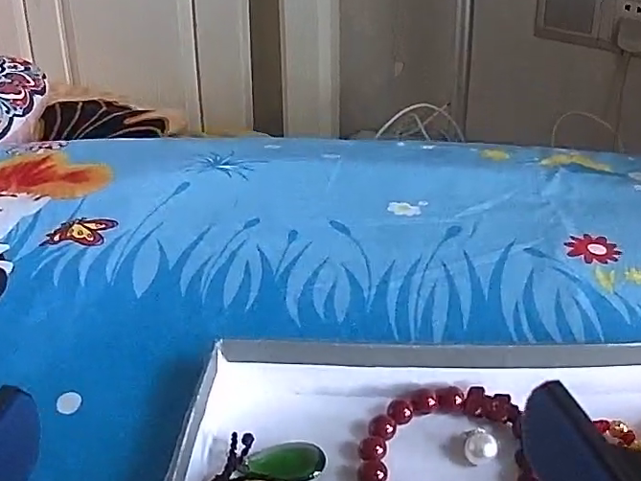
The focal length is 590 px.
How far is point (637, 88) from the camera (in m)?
0.68
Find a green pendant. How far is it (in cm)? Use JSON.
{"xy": [286, 463], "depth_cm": 22.0}
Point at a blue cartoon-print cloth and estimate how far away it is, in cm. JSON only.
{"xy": [131, 255], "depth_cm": 35.1}
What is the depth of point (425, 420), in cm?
23.9
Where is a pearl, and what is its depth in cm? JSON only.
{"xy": [477, 441], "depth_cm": 21.8}
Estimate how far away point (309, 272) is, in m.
0.34
